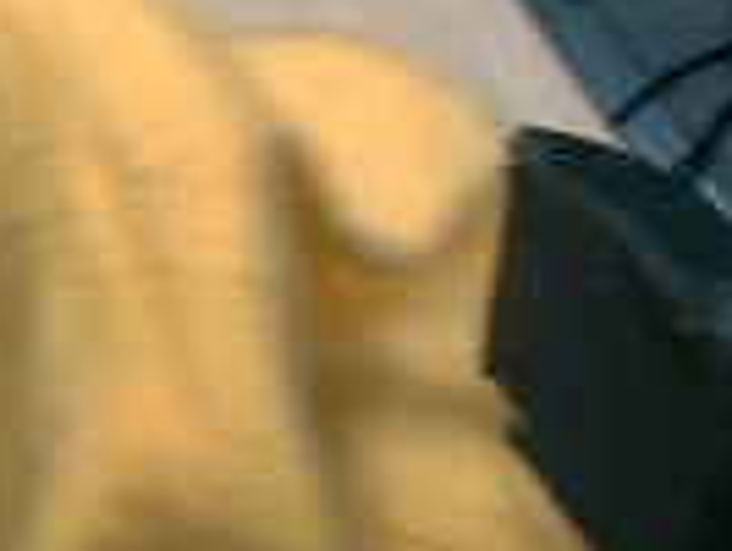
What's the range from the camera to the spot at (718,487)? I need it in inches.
3.2 in or so.
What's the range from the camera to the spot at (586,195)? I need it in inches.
3.7 in or so.
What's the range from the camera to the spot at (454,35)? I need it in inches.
20.8 in or so.
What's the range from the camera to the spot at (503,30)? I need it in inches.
21.2 in or so.
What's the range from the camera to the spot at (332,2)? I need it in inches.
20.3 in or so.
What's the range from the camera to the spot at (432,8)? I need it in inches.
21.0 in or so.
